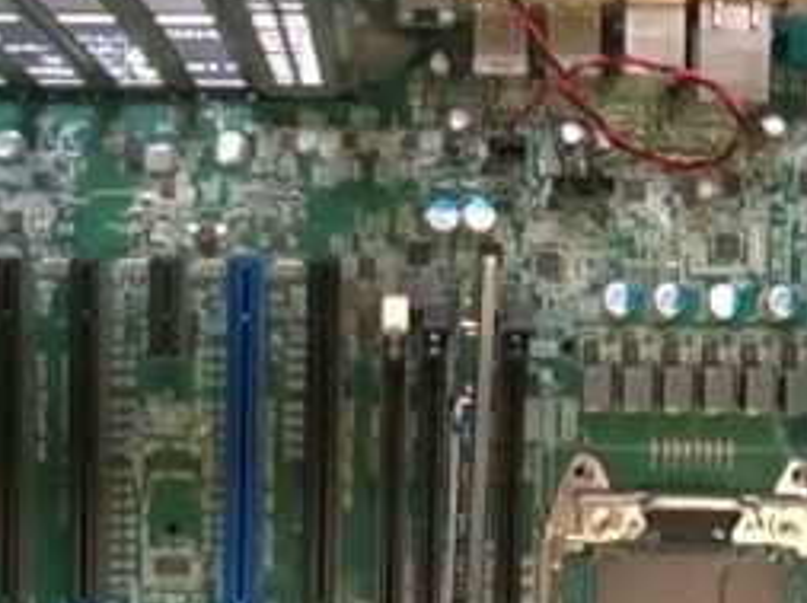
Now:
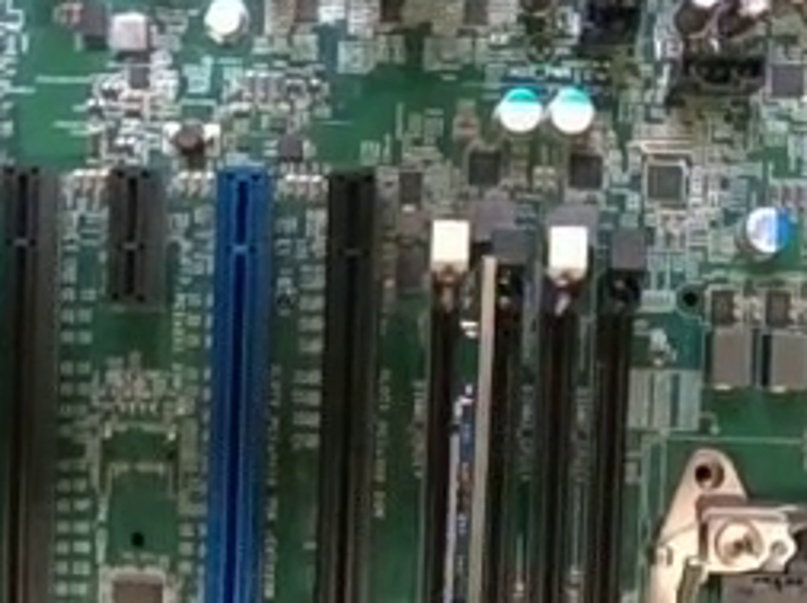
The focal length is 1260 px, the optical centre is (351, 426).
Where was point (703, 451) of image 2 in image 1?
[579, 455]
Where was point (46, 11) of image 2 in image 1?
[98, 142]
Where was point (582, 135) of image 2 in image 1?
[488, 231]
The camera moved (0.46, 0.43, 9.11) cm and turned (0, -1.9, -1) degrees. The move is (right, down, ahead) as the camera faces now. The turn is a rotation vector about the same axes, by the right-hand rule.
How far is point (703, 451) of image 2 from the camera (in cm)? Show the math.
Same point in image 1: (579, 455)
Lens distortion: small
Without the rotation = (579, 455) rotated by (0, 1.9, 1) degrees = (622, 460)
Disparity in x = 622 − 703 = -81 px
Pixels from centre = 622 − 351 = 271 px
Depth = (focal length × move right − pixels from centre × move ahead) / disparity = (1260 × 0.46 − 271 × 9.11) / (-81) = (579.6 − 2468.81) / (-81) = -1889.21 / (-81) = 23.3 cm
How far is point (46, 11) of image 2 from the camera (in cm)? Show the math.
Same point in image 1: (98, 142)
Lens distortion: small
Without the rotation = (98, 142) rotated by (0, 1.9, 1) degrees = (146, 140)
Disparity in y = 140 − 11 = 129 px
Pixels from centre = 140 − 426 = -286 px
Depth = (focal length × move down − pixels from centre × move ahead) / disparity = (1260 × 0.43 − (-286) × 9.11) / 129 = (541.8 − (-2605.46)) / 129 = 3147.26 / 129 = 24.4 cm
